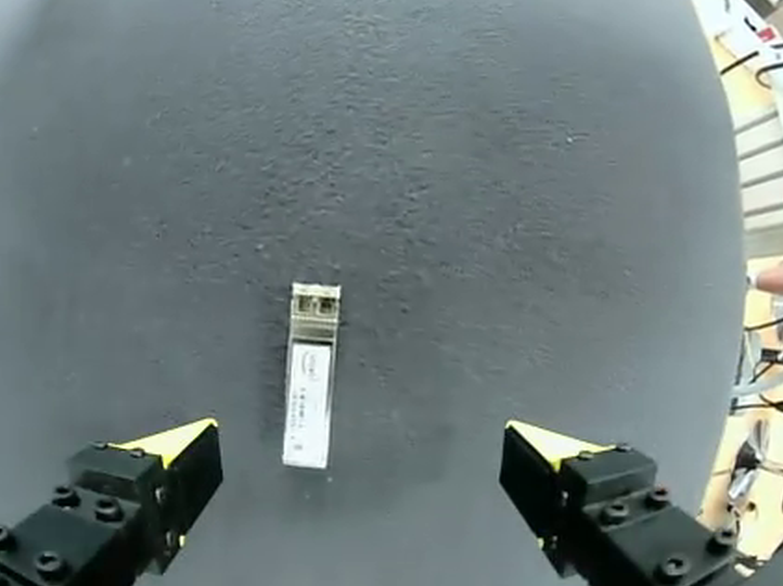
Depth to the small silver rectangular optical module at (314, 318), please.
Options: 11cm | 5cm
11cm
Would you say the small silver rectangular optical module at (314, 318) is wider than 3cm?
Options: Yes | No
No
